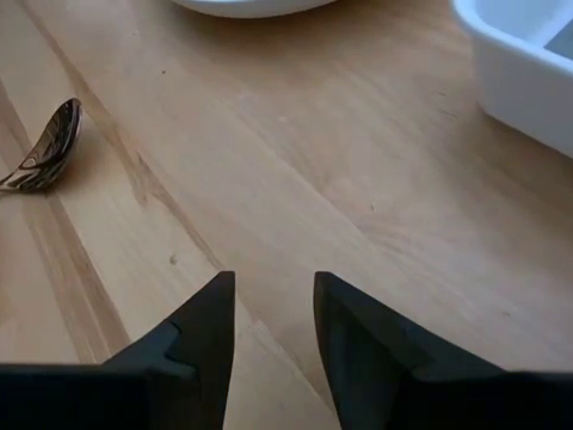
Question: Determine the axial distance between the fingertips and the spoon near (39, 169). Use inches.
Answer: Roughly 4 inches ahead of the tips.

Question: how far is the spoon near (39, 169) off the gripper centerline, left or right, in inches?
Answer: Best guess: 5 inches to the left.

